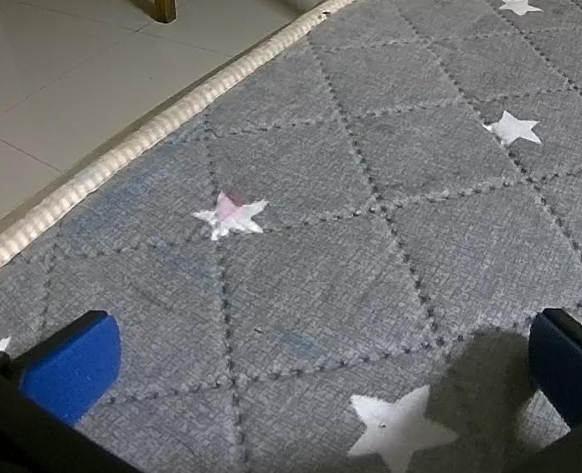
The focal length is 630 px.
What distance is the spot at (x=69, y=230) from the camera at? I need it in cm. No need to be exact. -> Roughly 19 cm
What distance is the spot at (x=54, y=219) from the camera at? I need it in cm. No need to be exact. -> Roughly 20 cm
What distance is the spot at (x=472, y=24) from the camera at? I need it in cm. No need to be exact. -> Roughly 29 cm
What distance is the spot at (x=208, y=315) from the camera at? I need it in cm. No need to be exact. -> Roughly 17 cm
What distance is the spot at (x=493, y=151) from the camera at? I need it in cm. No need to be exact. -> Roughly 22 cm
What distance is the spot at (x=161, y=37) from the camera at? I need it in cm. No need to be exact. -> Roughly 172 cm
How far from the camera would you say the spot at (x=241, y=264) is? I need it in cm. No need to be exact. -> Roughly 18 cm
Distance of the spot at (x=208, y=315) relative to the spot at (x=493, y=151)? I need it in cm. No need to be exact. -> Roughly 12 cm
